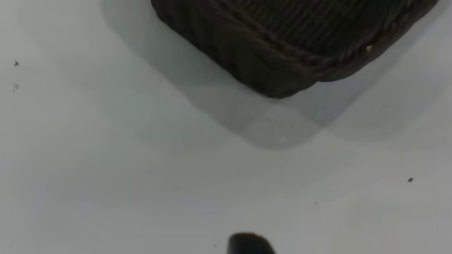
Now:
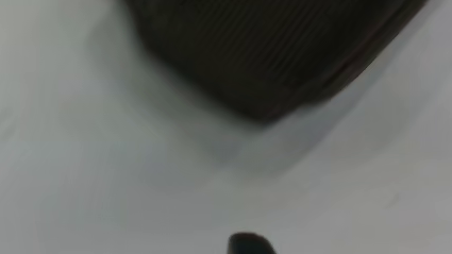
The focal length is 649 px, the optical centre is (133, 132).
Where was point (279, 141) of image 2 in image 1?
[292, 117]
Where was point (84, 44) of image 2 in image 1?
[99, 4]
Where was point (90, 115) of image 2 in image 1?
[101, 77]
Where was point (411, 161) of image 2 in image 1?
[425, 145]
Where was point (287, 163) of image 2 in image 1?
[299, 139]
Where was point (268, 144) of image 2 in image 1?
[281, 118]
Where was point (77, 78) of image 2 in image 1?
[89, 38]
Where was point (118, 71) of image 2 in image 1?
[132, 34]
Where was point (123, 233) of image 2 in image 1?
[128, 198]
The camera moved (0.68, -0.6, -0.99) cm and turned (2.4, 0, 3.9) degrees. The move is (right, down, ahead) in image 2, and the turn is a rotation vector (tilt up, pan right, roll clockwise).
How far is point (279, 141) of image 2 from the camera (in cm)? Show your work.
Same point in image 1: (292, 117)
Lens distortion: small
Corrected for the turn = (292, 117) rotated by (-2.4, 0, -3.9) degrees = (291, 133)
Parallax in x = 291 - 279 = 12 px
Pixels from centre = 291 - 133 = 158 px
Depth = (focal length · move right - pixels from centre · move ahead) / parallax = (649 · 0.68 - 158 · (-0.99)) / 12 = (441.32 - (-156.42)) / 12 = 597.74 / 12 = 49.8 cm
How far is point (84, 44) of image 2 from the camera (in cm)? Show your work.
Same point in image 1: (99, 4)
Lens distortion: small
Corrected for the turn = (99, 4) rotated by (-2.4, 0, -3.9) degrees = (92, 35)
Parallax in y = 35 - 44 = -9 px, too small to triangulate
Depth by eye ≈ 54.5 cm
